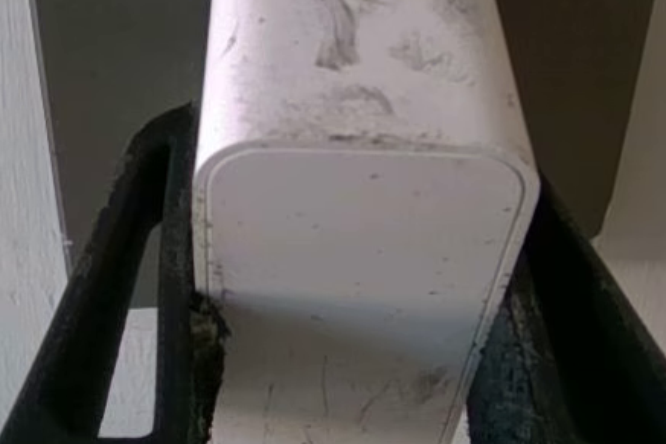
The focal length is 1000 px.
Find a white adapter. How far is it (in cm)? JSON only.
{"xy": [363, 200], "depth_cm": 9.2}
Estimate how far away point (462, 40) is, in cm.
9.6
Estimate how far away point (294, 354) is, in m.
0.106
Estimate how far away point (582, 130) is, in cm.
14.9
